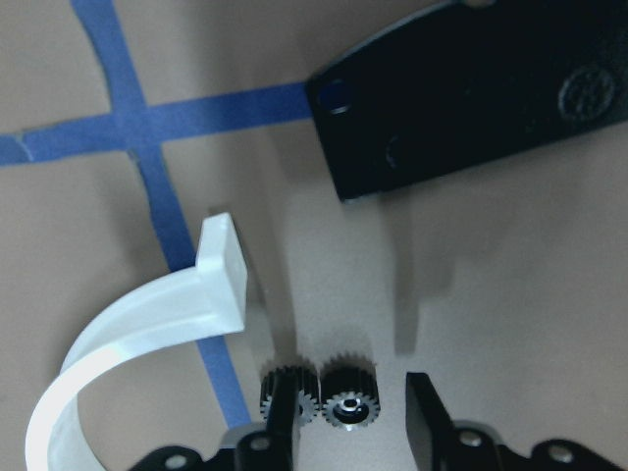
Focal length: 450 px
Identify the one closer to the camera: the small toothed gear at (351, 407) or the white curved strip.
white curved strip
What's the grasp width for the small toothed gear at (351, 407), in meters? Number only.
0.020
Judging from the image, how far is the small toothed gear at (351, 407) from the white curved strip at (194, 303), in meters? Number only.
0.075
